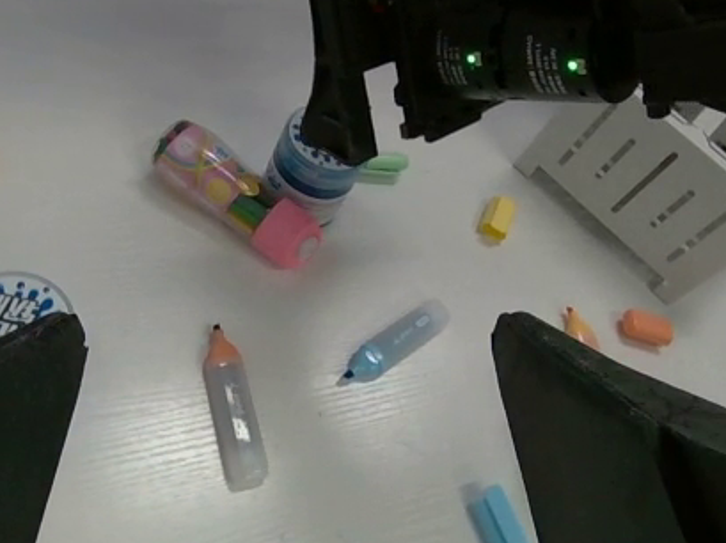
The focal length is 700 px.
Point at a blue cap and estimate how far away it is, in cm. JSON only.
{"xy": [494, 520], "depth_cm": 43.3}
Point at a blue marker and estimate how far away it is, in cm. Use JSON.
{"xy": [393, 345], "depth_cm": 48.3}
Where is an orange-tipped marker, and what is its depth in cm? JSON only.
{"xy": [235, 407], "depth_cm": 42.1}
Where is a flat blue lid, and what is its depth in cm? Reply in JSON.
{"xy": [7, 313], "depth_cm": 34.9}
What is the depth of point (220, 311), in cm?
46.6
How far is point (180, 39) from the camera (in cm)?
59.8
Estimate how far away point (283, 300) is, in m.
0.486
